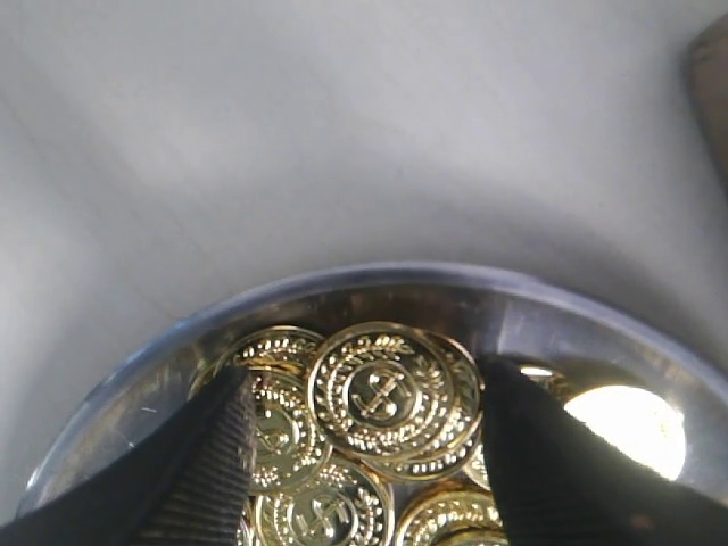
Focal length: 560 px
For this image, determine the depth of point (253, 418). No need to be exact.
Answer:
12 cm.
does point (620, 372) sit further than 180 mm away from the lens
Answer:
No.
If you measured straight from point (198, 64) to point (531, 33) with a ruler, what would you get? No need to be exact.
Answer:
8 cm.
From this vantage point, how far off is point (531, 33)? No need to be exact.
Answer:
13 cm.
